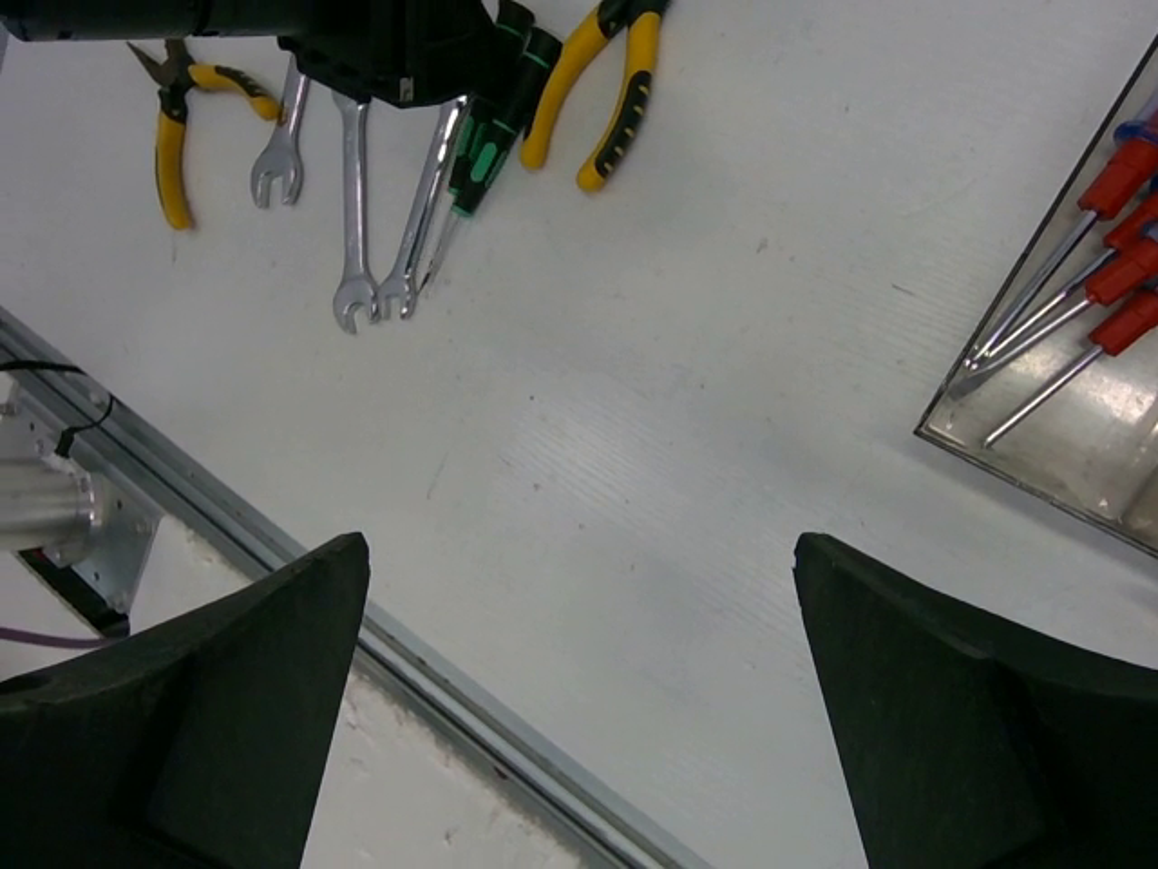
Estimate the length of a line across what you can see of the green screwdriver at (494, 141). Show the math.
Physical size: about 12.7 cm
Opposite edges: (431, 257), (552, 37)
Size in pixels = sqrt((552 - 431)^2 + (257 - 37)^2) = 251 px
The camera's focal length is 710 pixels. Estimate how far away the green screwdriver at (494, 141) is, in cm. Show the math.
Distance = focal length * physical size / size in pixels = 710 * 12.7 / 251 = 35.9 cm
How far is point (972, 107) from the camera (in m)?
0.280
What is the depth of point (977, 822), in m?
0.081
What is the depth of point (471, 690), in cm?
38.8
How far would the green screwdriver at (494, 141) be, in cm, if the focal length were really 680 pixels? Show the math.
Distance = focal length * physical size / size in pixels = 680 * 12.7 / 251 = 34.4 cm
